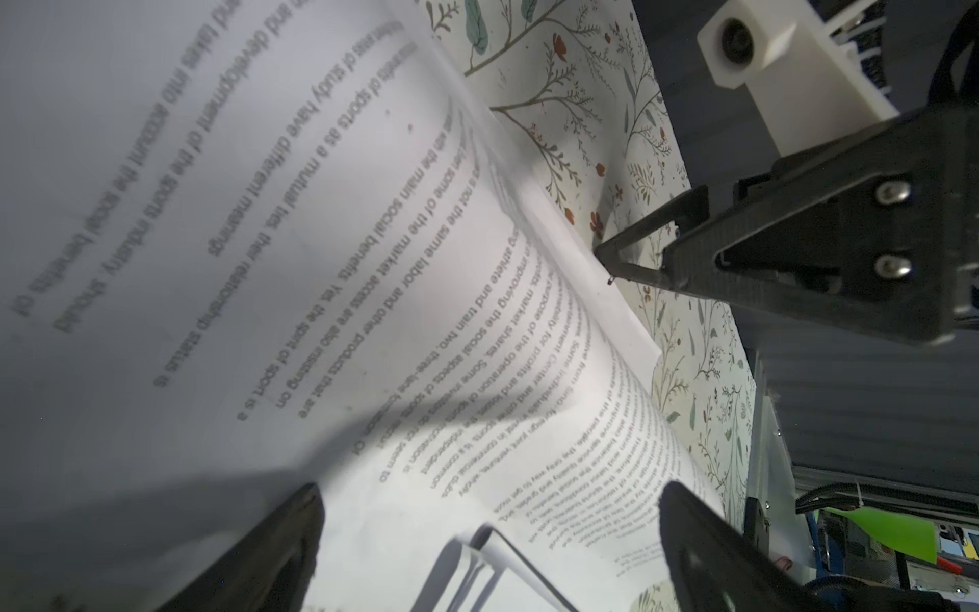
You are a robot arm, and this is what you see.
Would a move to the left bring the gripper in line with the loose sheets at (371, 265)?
yep
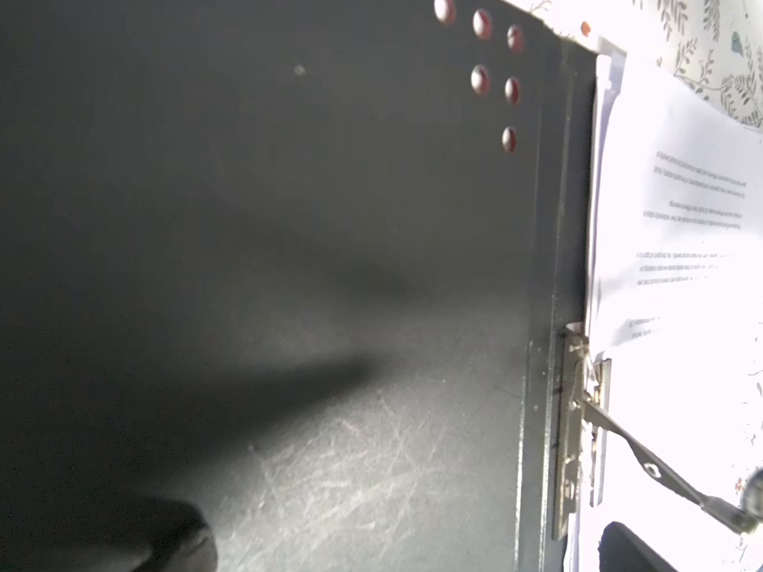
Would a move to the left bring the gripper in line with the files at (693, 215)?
nope
